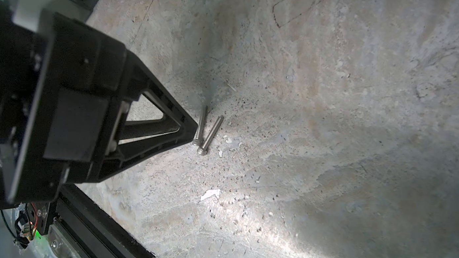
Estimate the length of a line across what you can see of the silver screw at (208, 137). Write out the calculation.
Real size ≈ 3.5 cm
Edges: (200, 154), (219, 116)
Apparent size = √((219 - 200)² + (154 - 116)²) = 42 px
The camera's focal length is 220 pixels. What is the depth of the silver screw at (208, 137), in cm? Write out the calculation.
Distance = focal length × real size / apparent size = 220 × 3.5 / 42 = 18.3 cm
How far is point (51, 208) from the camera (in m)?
0.332
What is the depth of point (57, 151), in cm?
9.2
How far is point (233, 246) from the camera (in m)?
0.184
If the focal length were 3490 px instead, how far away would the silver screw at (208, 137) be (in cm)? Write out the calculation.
Distance = focal length × real size / apparent size = 3490 × 3.5 / 42 = 290.8 cm
